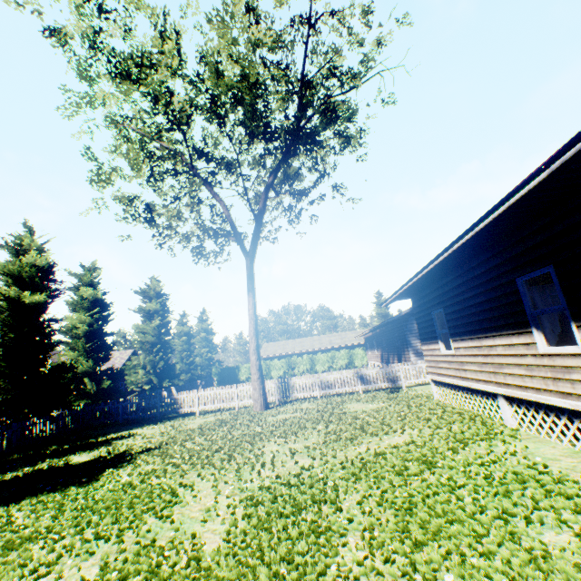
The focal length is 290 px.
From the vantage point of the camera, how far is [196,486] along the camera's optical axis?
643 centimetres

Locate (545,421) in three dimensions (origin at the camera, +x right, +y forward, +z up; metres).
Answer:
(6.50, 7.42, -3.35)

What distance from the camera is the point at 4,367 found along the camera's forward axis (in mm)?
14820

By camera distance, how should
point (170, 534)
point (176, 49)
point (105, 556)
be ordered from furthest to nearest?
point (176, 49), point (170, 534), point (105, 556)

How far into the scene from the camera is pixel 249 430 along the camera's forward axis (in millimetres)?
11102

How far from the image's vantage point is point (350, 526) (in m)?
4.16

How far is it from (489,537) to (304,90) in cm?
1932

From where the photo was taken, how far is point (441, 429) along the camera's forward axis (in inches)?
315

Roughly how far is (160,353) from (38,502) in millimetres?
25411

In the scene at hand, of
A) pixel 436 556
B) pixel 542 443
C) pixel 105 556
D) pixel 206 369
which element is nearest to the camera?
pixel 436 556

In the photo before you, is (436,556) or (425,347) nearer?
(436,556)

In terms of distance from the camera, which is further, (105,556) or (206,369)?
(206,369)

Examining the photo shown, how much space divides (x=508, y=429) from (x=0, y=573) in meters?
9.90

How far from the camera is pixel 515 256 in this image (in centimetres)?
627

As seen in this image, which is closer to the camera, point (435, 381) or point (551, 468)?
point (551, 468)

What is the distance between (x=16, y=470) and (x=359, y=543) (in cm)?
1170

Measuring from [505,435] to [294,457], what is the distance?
507 centimetres

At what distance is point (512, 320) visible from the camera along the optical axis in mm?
6680

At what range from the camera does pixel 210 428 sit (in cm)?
1244

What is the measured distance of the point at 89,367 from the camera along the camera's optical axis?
71.4 feet

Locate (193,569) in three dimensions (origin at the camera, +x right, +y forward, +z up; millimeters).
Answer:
(-1240, 3725, -3579)

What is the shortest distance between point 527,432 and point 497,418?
1152 mm

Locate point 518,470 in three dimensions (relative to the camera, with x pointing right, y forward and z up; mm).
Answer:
(3985, 5070, -3145)
